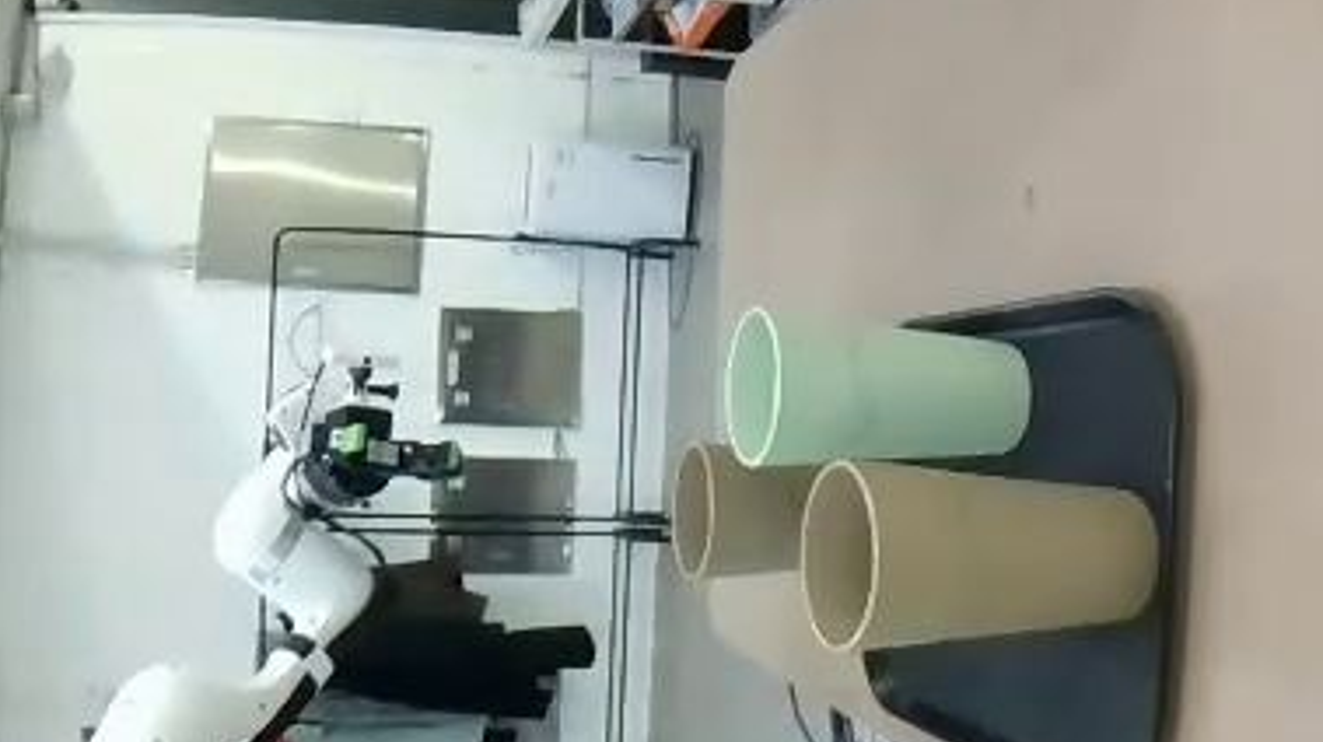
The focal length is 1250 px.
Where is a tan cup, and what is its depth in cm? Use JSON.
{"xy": [911, 554], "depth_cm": 52.3}
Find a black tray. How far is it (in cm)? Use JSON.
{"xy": [1076, 701], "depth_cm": 62.9}
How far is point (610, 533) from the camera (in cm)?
466.0
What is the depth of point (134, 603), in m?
4.430
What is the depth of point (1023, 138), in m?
0.701
